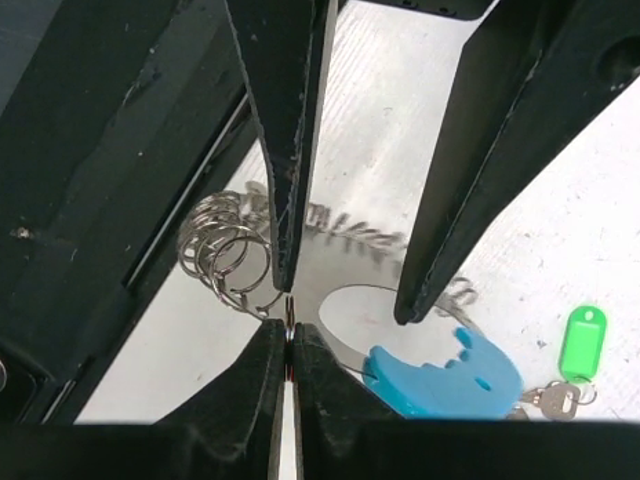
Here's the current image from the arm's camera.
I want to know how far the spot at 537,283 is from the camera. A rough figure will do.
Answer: 34cm
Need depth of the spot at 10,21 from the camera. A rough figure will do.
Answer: 36cm
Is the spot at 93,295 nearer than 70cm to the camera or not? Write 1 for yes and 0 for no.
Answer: 1
